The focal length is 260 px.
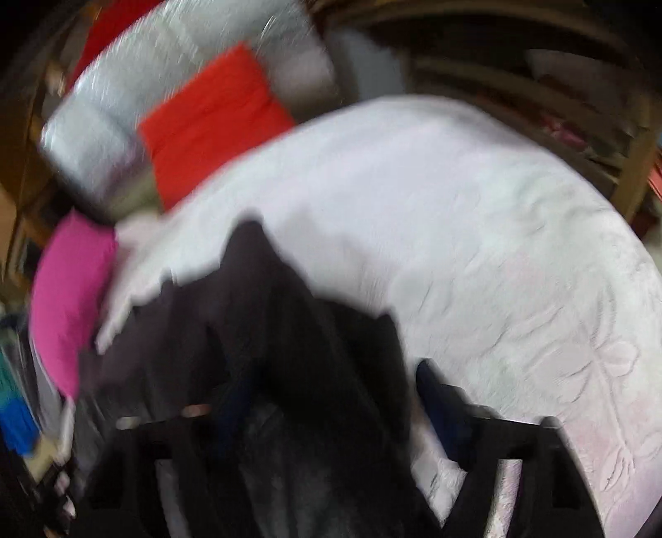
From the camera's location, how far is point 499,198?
172 millimetres

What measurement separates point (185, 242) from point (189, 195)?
9.21 inches

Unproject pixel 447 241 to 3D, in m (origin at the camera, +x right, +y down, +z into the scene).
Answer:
(0.082, -0.036, 0.172)

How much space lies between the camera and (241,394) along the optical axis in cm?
8.7

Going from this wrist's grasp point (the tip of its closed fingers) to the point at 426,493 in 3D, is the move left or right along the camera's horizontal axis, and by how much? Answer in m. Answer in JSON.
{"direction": "right", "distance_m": 0.046}

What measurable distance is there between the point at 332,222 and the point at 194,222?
0.817 feet

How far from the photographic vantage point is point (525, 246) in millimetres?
144

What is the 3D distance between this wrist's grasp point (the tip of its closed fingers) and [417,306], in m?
0.063

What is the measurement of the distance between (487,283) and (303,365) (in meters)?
0.123

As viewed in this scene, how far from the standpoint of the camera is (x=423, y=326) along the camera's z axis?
0.484 ft

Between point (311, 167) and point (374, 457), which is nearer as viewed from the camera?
point (374, 457)

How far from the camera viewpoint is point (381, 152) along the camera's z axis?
0.261 m

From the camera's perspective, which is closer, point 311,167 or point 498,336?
point 498,336

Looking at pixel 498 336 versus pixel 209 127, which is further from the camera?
pixel 209 127

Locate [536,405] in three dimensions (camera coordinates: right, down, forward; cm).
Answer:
(10.8, 6.2, 9.4)

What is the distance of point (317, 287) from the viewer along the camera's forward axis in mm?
192

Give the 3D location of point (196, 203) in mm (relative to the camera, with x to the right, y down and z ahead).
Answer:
(-246, -154, 383)

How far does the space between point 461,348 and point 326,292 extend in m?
0.102

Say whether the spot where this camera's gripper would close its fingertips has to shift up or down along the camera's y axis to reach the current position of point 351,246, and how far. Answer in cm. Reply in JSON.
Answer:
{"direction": "up", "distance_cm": 7.1}

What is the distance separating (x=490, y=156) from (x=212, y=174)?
516 mm

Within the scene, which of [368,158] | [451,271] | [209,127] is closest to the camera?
[451,271]

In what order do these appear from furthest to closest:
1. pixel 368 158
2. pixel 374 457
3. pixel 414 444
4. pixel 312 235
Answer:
pixel 368 158, pixel 312 235, pixel 414 444, pixel 374 457

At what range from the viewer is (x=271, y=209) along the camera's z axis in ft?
0.891

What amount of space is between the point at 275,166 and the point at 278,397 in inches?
12.83

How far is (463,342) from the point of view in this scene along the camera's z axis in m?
0.133

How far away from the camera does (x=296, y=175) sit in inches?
11.63

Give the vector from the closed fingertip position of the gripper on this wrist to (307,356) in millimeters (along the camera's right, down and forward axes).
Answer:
(-14, -6, -12)
